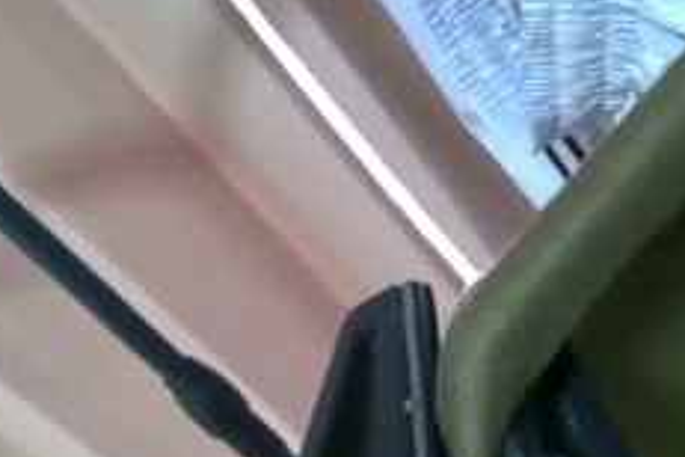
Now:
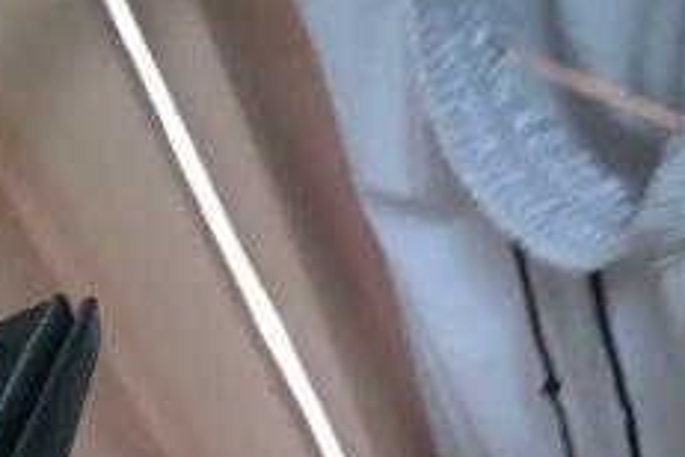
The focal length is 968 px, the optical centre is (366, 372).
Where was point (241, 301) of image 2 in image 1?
[412, 222]
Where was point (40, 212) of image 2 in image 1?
[250, 186]
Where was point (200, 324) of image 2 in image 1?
[387, 247]
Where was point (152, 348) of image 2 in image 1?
[359, 274]
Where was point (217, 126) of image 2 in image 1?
[354, 91]
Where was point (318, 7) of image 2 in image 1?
out of view
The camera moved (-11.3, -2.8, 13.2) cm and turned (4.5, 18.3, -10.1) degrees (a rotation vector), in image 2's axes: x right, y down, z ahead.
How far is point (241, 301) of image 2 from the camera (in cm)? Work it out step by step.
In image 1: (412, 222)
Lens distortion: small
Without the rotation = (412, 222) rotated by (-4.5, -18.3, 10.1) degrees = (119, 278)
Disparity in x = 119 - 241 = -122 px
Pixels from centre = 119 - 366 = -247 px
Depth = (focal length * move right - pixels from centre * move ahead) / disparity = (968 * (-11.3) - (-247) * 13.2) / (-122) = (-10938.4 - (-3260.4)) / (-122) = -7678 / (-122) = 62.9 cm
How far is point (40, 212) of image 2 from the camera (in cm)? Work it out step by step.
In image 1: (250, 186)
Lens distortion: small
Without the rotation = (250, 186) rotated by (-4.5, -18.3, 10.1) degrees = (-50, 204)
Disparity in x = -50 - 40 = -90 px
Pixels from centre = -50 - 366 = -416 px
Depth = (focal length * move right - pixels from centre * move ahead) / disparity = (968 * (-11.3) - (-416) * 13.2) / (-90) = (-10938.4 - (-5491.2)) / (-90) = -5447.2 / (-90) = 60.5 cm
